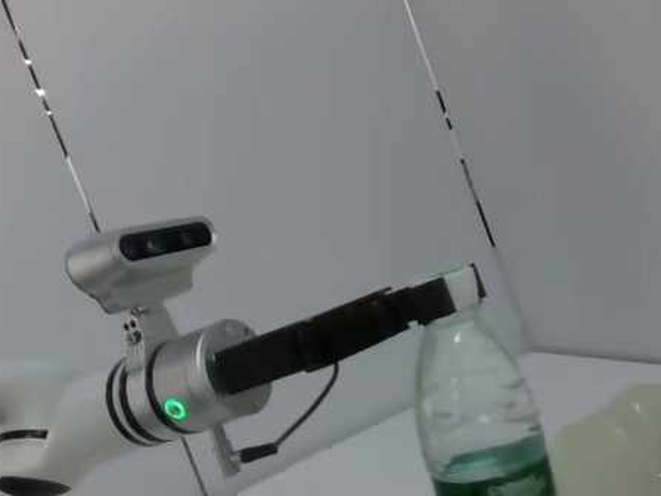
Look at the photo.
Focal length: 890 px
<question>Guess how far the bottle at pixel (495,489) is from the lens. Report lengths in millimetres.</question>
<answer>410</answer>
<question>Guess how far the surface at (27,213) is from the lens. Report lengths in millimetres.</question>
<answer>912</answer>
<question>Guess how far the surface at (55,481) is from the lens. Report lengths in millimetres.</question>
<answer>581</answer>
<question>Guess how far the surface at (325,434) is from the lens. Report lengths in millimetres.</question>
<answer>989</answer>
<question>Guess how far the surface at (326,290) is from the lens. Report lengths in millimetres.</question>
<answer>994</answer>
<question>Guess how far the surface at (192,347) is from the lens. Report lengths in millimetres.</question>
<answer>517</answer>
